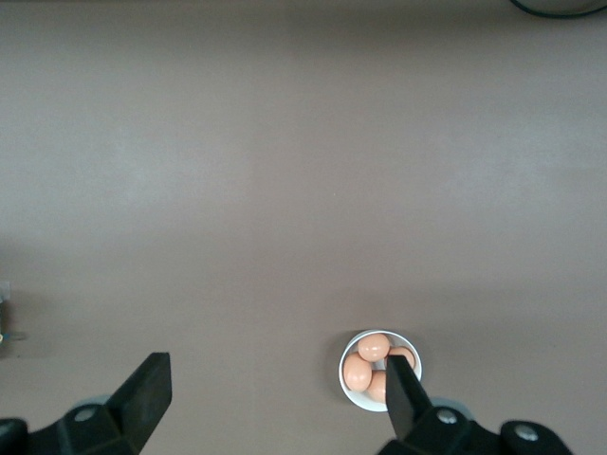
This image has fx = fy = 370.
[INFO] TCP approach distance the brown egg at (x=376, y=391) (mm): 321
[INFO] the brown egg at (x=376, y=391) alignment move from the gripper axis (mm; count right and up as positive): 111, -204
